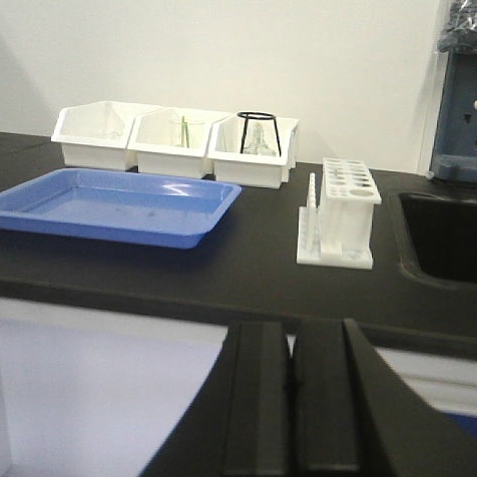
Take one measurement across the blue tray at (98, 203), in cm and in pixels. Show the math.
True size ≈ 32.2 cm
Endpoints: (1, 193), (220, 217)
Size in pixels = sqrt((220 - 1)^2 + (217 - 193)^2) = 220 px
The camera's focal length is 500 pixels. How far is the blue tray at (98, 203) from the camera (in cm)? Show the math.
Depth = focal length * true size / size in pixels = 500 * 32.2 / 220 = 73.2 cm
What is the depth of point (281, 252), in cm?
67.7
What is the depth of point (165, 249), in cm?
65.7
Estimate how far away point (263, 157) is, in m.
0.941
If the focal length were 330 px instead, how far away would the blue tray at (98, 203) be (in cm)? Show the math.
Depth = focal length * true size / size in pixels = 330 * 32.2 / 220 = 48.3 cm
